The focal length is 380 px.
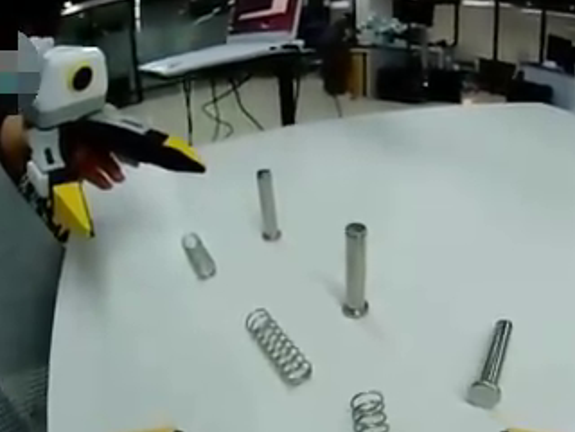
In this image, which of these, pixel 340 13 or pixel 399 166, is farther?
pixel 340 13

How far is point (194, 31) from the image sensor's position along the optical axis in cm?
424.3

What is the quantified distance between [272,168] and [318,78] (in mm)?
4451

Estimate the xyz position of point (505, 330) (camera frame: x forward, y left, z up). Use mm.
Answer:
(184, -124, -62)

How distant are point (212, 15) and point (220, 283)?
4779 mm

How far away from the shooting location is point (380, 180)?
424mm

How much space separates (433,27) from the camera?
443.9cm

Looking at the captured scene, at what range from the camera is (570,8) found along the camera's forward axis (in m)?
2.954

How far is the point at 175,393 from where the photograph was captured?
7.21 inches

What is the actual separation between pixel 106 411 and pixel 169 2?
5003 millimetres

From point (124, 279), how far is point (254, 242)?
115 mm

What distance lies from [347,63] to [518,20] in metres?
2.210

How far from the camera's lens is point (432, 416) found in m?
0.150

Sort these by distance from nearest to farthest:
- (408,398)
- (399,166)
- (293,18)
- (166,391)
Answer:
(408,398), (166,391), (399,166), (293,18)

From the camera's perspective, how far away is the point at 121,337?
228 millimetres

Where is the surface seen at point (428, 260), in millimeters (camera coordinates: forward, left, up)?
(269, -105, -31)

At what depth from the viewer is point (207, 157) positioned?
57.6 centimetres

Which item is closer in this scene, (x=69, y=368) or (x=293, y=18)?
(x=69, y=368)

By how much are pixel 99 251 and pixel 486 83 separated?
4.360 meters

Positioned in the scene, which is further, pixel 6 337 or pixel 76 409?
pixel 6 337

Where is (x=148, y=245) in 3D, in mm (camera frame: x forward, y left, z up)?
(340, 131, -24)

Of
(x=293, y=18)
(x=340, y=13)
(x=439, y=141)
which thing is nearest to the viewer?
(x=439, y=141)

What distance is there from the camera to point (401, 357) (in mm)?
188
